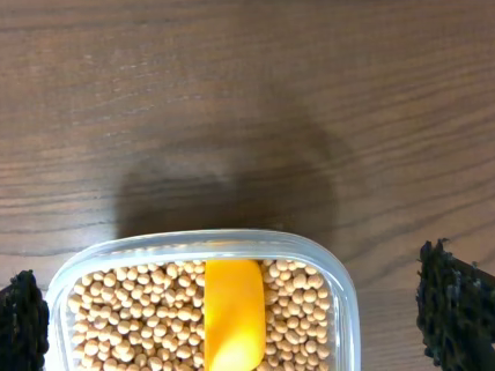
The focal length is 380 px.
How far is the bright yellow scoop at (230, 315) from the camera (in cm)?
19.3
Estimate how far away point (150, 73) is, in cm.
23.9
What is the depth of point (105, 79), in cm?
24.0
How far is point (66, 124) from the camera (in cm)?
24.6
